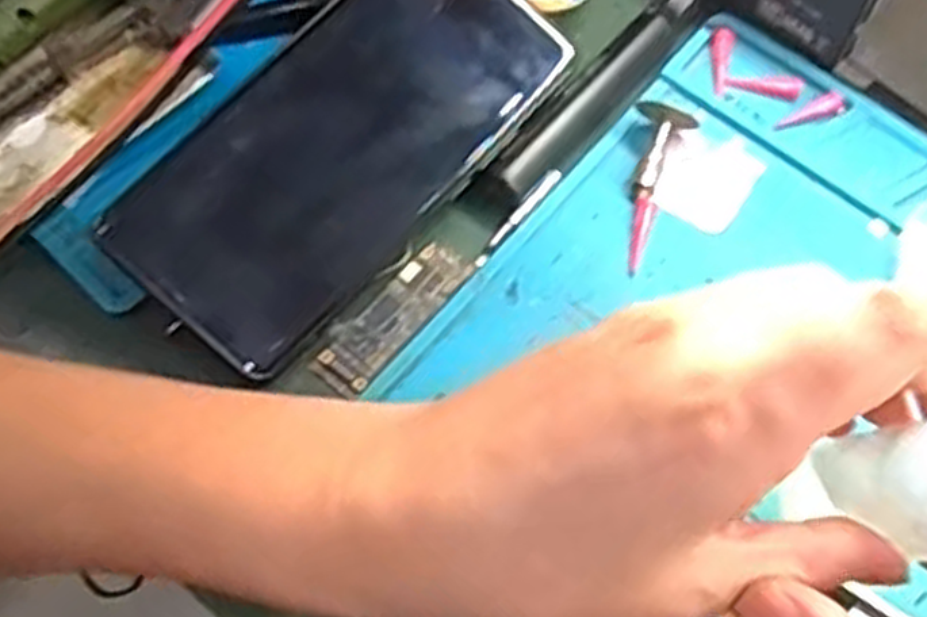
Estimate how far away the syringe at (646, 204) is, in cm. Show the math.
Edge pixels: (662, 104), (635, 276)
Real size ≈ 6.3 cm
Size in the image = √((662 − 635)² + (276 − 104)²) = 174 px
Focal length ≈ 1060 px
Distance from the camera = focal length × real size / size in the image = 1060 × 6.3 / 174 = 38.4 cm
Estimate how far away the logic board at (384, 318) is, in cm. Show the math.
Edge pixels: (454, 248), (326, 382)
Real size ≈ 6.3 cm
Size in the image = √((454 − 326)² + (382 − 248)²) = 185 px
Distance from the camera = focal length × real size / size in the image = 1060 × 6.3 / 185 = 36.1 cm
